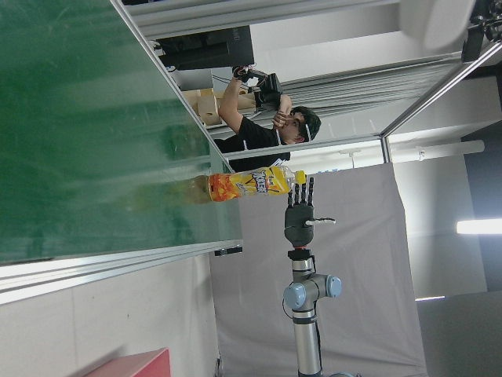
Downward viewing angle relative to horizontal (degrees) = 3
